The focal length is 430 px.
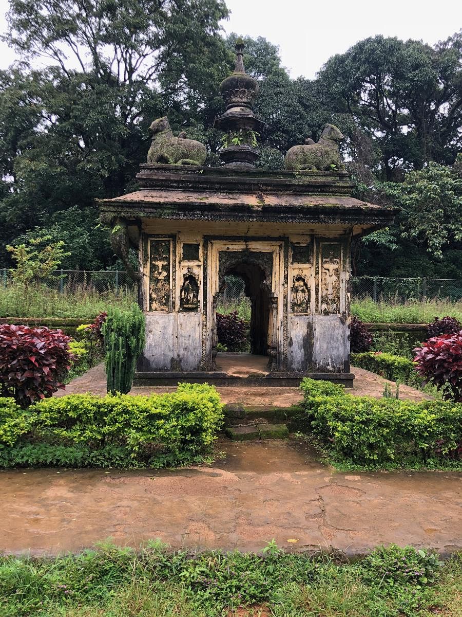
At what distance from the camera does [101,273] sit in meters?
15.6

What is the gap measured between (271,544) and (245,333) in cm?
978

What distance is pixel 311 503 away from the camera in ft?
12.2

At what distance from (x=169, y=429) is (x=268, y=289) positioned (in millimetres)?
3575

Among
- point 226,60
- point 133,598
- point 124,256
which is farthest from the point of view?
point 226,60

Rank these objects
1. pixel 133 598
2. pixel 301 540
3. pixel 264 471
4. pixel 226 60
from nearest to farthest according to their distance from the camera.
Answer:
pixel 133 598
pixel 301 540
pixel 264 471
pixel 226 60

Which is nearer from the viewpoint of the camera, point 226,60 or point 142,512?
point 142,512

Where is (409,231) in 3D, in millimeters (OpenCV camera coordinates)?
(9160, -3941, 22250)

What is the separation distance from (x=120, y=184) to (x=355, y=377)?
1824cm

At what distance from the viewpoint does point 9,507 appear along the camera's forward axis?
138 inches

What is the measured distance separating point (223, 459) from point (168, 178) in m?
4.86

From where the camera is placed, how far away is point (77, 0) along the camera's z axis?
20.3m

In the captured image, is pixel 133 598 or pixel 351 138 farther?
pixel 351 138

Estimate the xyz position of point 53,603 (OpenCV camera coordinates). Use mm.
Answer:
(-1027, 1708, 2510)

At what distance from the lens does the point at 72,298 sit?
13.5m

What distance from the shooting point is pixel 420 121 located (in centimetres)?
2642

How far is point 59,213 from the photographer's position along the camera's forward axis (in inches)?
845

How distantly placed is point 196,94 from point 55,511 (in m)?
22.4

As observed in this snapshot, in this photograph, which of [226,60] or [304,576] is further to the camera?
[226,60]

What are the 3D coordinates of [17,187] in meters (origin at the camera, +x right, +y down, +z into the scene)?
(-12.00, -6.75, 24.31)

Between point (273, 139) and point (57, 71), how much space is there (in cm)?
1156

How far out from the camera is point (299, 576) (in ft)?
9.08

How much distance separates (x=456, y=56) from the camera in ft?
79.6
